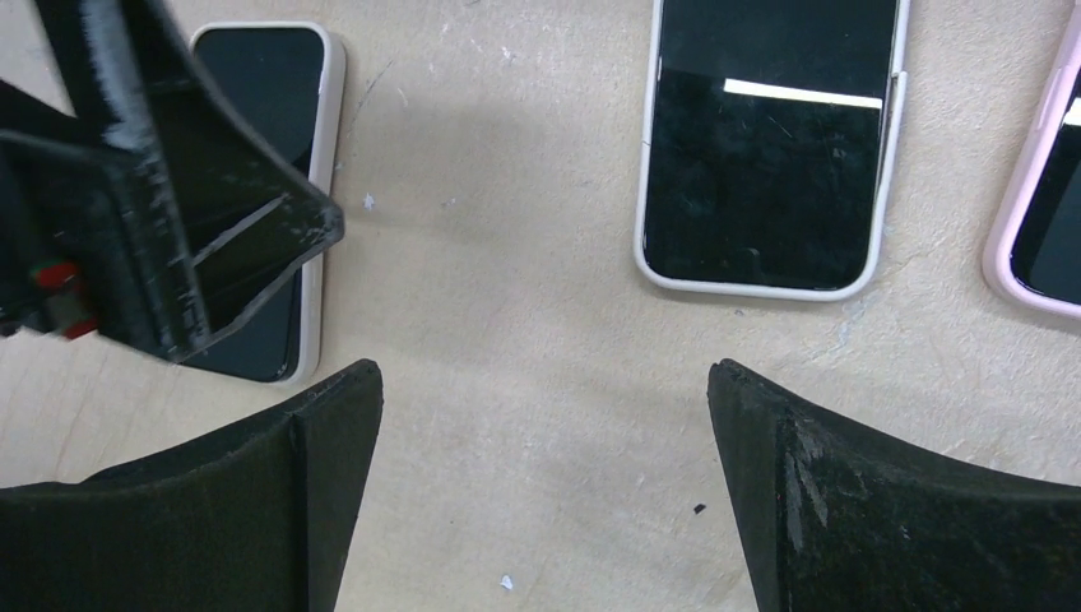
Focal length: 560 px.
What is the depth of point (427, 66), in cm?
21.9
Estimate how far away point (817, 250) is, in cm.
17.2
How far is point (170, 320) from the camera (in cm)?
13.0
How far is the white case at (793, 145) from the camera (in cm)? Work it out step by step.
Real size ≈ 7.6 cm
Endpoints: (643, 133), (895, 154)
Size in the image = sqrt((895 - 643)^2 + (154 - 133)^2) = 253 px
Distance from the camera = focal length * real size / size in the image = 560 * 7.6 / 253 = 16.8 cm
